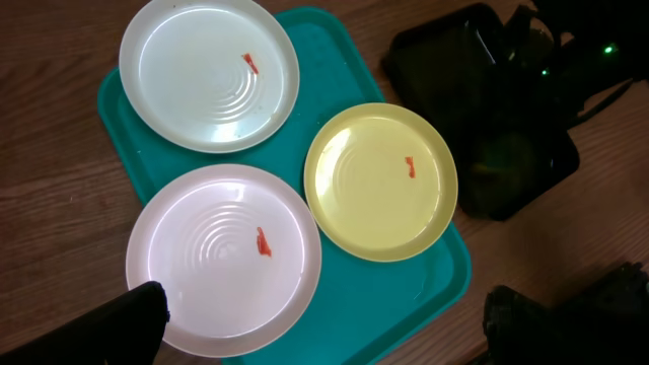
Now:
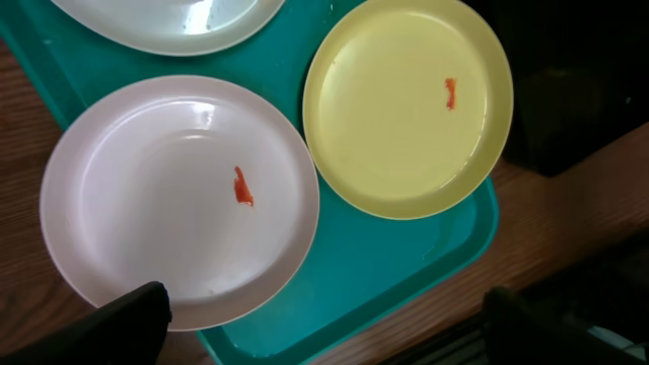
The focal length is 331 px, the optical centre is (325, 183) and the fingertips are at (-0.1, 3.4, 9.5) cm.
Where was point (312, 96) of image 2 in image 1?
[311, 176]
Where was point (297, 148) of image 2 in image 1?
[302, 211]
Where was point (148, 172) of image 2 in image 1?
[196, 233]
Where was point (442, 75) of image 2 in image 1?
[402, 155]
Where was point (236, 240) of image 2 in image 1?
[259, 285]
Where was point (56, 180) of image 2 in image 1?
[136, 241]
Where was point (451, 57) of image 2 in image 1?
[406, 143]
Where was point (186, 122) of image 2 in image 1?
[223, 196]
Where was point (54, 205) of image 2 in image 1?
[134, 259]
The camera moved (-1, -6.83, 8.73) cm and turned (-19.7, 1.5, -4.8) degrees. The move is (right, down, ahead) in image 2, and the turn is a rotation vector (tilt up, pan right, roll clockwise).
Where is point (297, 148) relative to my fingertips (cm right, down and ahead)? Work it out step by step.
Same point in image 1: (302, 211)
Lens distortion: small
With the camera's turn undone = (302, 211) rotated by (19.7, -1.5, 4.8) degrees = (295, 93)
Disparity in y = 93 - 148 = -55 px
Pixels from centre = 93 - 183 = -90 px
Depth = (focal length * move down - pixels from centre * move ahead) / disparity = (331 * (-6.83) - (-90) * 8.73) / (-55) = (-2260.73 - (-785.7)) / (-55) = -1475.03 / (-55) = 26.8 cm
Right of the camera = (x - centre x) * depth / focal length = (297 - 325) * 26.8 / 331 = -2.3 cm
Down from the camera = (y - centre y) * depth / focal length = (148 - 183) * 26.8 / 331 = -2.8 cm
From the fingertips = (right, down, depth) - fingertips = (-2.3, -2.8, 26.8) - (-0.1, 3.4, 9.5) = (-2.2, -6.2, 17.3) cm
Between the fingers? no
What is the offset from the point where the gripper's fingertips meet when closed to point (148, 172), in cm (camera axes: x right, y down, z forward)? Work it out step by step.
Same point in image 1: (196, 233)
Lens distortion: small
With the camera's turn undone = (196, 233) rotated by (19.7, -1.5, 4.8) degrees = (185, 106)
Disparity in y = 106 - 172 = -66 px
Pixels from centre = 106 - 183 = -77 px
Depth = (focal length * move down - pixels from centre * move ahead) / disparity = (331 * (-6.83) - (-77) * 8.73) / (-66) = (-2260.73 - (-672.21)) / (-66) = -1588.52 / (-66) = 24.1 cm
Right of the camera = (x - centre x) * depth / focal length = (148 - 325) * 24.1 / 331 = -12.9 cm
Down from the camera = (y - centre y) * depth / focal length = (172 - 183) * 24.1 / 331 = -0.8 cm
From the fingertips = (right, down, depth) - fingertips = (-12.9, -0.8, 24.1) - (-0.1, 3.4, 9.5) = (-12.8, -4.2, 14.6) cm
Between the fingers? no
